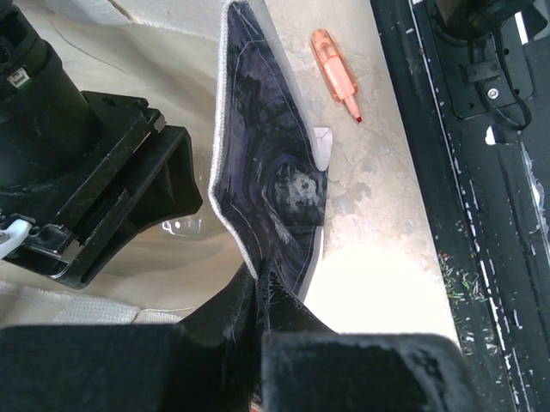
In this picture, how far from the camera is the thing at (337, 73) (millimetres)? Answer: About 369 mm
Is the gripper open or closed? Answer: Closed on the dark cloth
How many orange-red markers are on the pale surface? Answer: Just one
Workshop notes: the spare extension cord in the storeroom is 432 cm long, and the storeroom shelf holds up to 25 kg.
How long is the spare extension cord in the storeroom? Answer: The spare extension cord is 432 cm long.
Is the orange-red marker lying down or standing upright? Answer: The orange-red marker is lying down on the surface.
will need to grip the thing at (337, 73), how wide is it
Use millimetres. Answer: About 26 mm
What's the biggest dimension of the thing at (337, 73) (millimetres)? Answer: About 116 mm
